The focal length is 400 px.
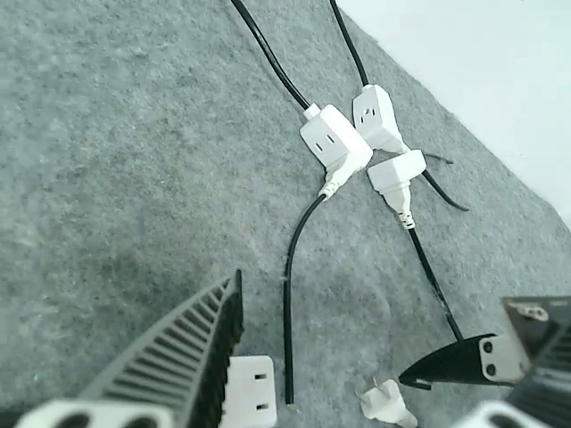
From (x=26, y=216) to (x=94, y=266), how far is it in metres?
0.031

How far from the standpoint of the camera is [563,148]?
576mm

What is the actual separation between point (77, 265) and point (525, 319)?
15.7 centimetres

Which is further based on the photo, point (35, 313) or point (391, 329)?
point (391, 329)

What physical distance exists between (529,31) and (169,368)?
1.670 feet

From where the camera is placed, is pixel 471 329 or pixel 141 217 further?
pixel 471 329

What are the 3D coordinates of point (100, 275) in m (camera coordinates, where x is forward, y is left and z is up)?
(0.165, 0.075, -0.025)

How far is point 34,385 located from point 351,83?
0.337m

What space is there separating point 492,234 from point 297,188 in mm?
313

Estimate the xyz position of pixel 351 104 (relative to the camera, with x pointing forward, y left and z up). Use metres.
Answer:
(0.360, -0.061, 0.098)

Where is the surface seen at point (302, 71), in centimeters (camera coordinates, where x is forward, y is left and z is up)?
(32.9, -1.6, 11.7)

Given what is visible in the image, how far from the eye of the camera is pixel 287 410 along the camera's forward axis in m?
0.200

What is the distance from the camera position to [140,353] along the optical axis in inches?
3.47

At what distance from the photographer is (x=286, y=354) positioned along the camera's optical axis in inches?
8.31

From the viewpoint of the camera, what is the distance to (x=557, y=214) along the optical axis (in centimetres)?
70.8

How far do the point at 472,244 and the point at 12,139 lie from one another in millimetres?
410

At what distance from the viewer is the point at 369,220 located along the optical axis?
314mm

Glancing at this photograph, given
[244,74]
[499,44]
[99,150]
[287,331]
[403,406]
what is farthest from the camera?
[499,44]

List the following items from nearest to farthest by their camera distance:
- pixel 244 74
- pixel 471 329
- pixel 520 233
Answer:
1. pixel 244 74
2. pixel 471 329
3. pixel 520 233

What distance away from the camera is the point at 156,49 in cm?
23.1

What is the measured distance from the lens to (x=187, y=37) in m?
0.252

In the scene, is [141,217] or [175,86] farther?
[175,86]

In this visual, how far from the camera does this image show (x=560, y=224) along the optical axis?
702 mm
